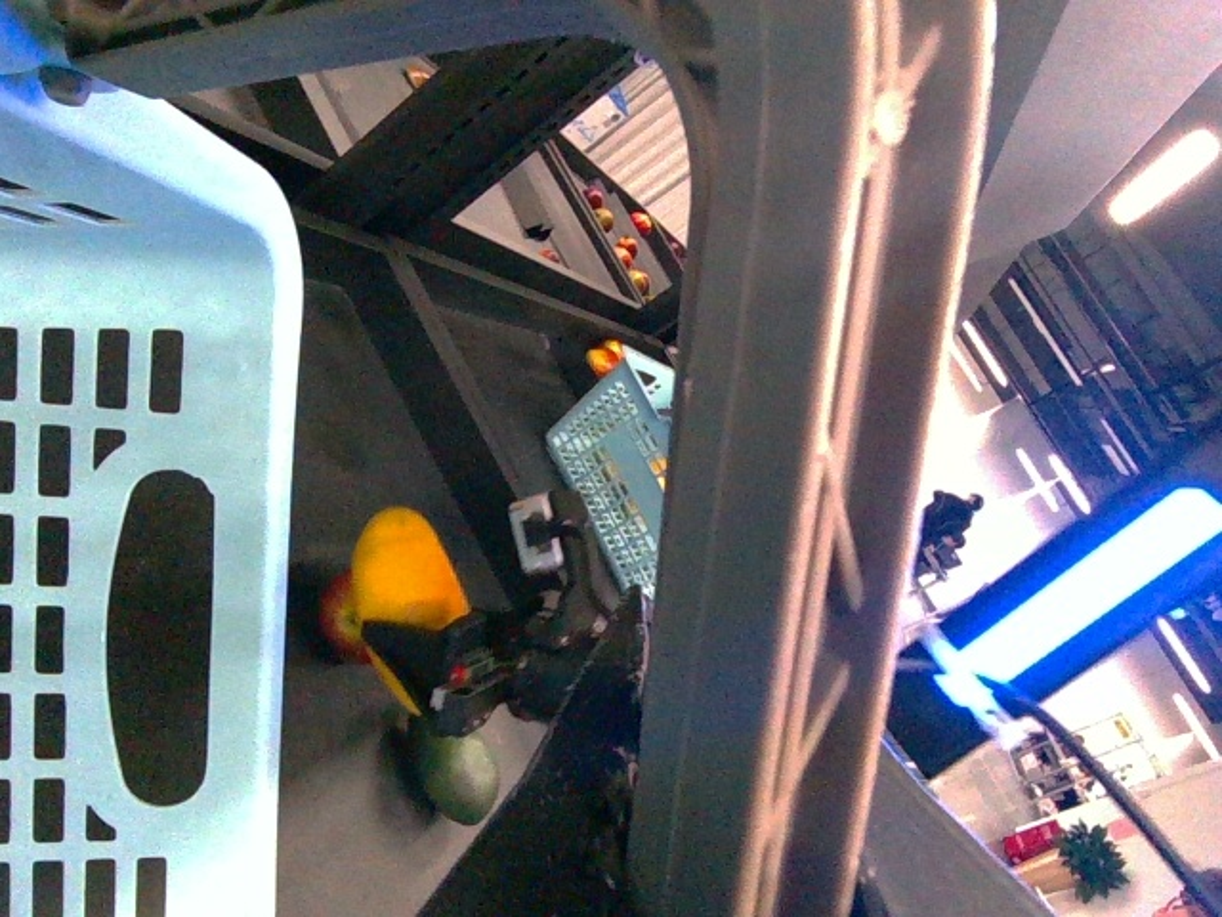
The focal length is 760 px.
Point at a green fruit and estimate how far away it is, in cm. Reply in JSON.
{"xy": [457, 772], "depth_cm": 54.5}
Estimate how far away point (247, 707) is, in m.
0.236
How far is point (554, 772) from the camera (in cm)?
6.7
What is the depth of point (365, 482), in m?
0.695
